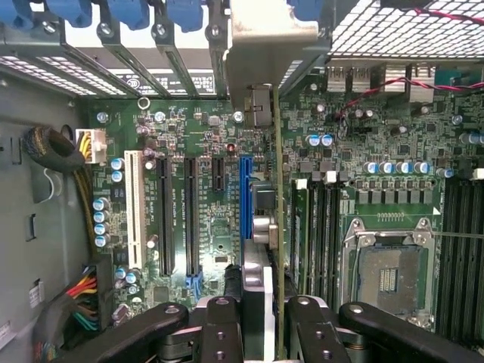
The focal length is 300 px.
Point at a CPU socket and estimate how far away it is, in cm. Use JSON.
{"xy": [389, 276], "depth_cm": 24.0}
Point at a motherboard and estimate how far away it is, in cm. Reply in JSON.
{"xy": [204, 136], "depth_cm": 22.3}
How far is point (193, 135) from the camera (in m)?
0.223
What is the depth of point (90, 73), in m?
0.152
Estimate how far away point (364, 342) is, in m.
0.093
